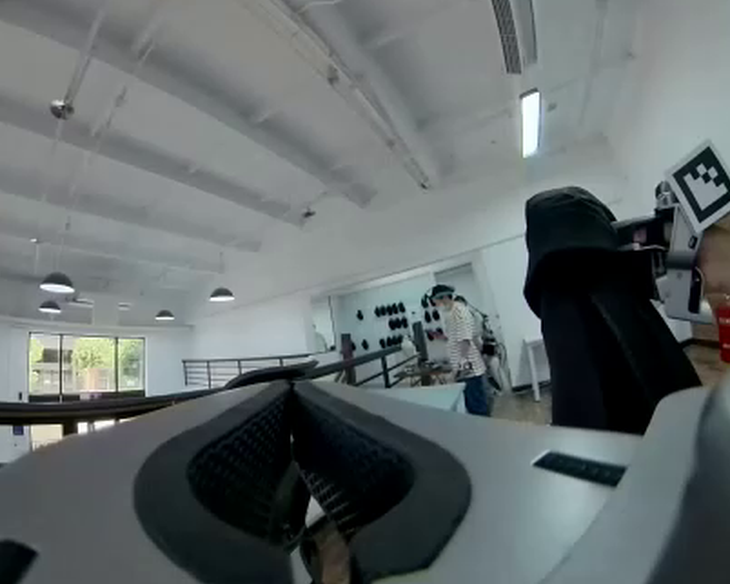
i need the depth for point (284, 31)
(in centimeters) Roughly 148.0 centimeters
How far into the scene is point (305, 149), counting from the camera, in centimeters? Roughly 331.6 centimeters
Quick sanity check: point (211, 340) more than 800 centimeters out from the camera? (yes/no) No
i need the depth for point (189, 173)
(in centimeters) Roughly 308.4 centimeters
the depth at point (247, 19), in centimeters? Roughly 138.8 centimeters
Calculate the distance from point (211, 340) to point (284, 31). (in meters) Roughly 6.868 meters
